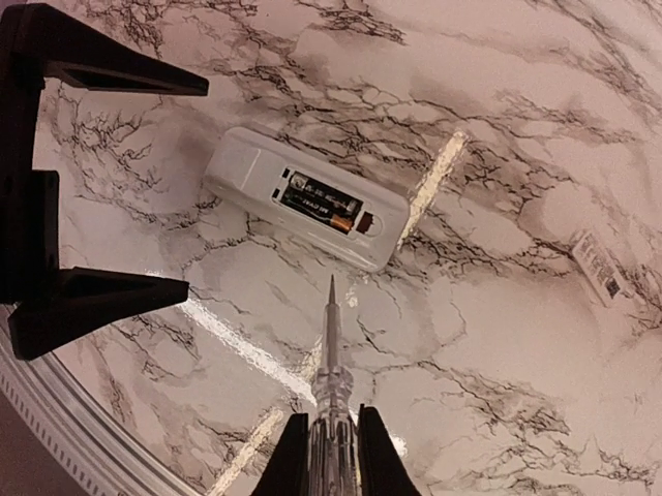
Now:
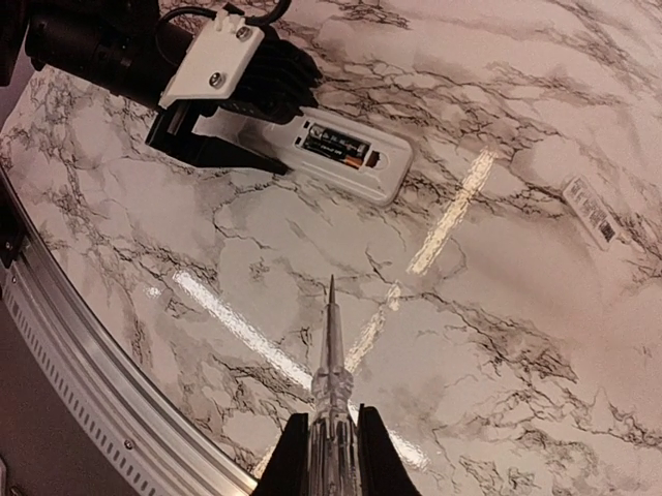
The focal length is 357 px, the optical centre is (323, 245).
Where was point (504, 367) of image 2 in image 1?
[499, 427]
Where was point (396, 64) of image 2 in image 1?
[390, 90]
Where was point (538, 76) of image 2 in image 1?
[551, 109]
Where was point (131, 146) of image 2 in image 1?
[84, 183]
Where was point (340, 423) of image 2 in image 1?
on the gripper
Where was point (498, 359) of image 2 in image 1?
[493, 420]
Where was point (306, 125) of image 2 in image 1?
[286, 174]
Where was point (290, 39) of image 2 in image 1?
[260, 54]
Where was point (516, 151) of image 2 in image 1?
[525, 201]
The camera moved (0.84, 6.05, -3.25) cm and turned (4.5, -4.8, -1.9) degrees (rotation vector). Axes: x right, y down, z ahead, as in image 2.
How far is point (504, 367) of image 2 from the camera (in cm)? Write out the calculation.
Match in image 1: (499, 427)
Lens distortion: too large to triangulate
Depth ≈ 21.4 cm
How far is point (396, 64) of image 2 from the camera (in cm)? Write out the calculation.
Match in image 1: (390, 90)
Lens distortion: too large to triangulate
Depth ≈ 25.8 cm
